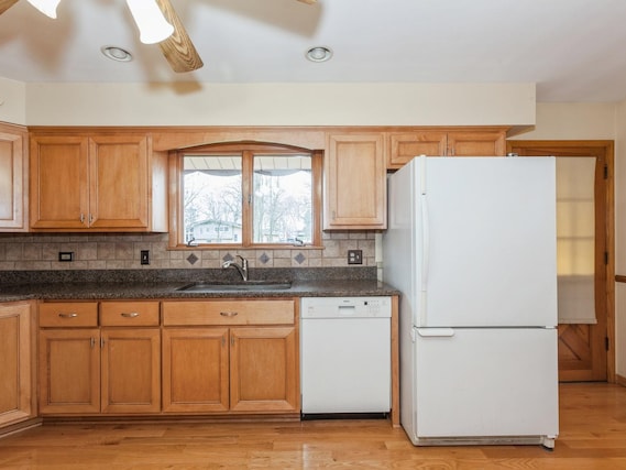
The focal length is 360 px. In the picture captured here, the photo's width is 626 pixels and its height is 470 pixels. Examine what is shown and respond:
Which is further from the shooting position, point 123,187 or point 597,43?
point 123,187

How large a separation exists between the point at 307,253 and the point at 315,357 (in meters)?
0.88

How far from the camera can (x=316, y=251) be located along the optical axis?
2.89 metres

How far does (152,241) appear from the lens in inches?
112

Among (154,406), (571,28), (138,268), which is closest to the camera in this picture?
(571,28)

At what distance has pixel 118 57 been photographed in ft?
7.10

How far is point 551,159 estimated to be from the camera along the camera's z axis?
2.00 metres

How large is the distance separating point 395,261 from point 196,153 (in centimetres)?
179

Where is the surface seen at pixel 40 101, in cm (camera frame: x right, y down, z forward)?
(-192, -94, 247)

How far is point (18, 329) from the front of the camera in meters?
2.17

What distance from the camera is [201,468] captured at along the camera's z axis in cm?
190

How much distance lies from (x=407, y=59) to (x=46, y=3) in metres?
1.86

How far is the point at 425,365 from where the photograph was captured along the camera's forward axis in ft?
6.68

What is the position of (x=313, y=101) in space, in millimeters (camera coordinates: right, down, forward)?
(-1, -955, 2547)

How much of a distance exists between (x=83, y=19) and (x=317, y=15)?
3.93ft

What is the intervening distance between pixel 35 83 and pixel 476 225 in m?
3.07

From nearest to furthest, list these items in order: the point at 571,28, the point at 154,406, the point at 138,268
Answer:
the point at 571,28, the point at 154,406, the point at 138,268

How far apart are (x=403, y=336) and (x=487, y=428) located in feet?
2.18

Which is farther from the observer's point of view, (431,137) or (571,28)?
(431,137)

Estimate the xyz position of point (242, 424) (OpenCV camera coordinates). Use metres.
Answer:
(-0.46, 1.24, 2.32)

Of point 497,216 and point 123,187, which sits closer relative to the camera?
point 497,216

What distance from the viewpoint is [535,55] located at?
220cm

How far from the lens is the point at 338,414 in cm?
235
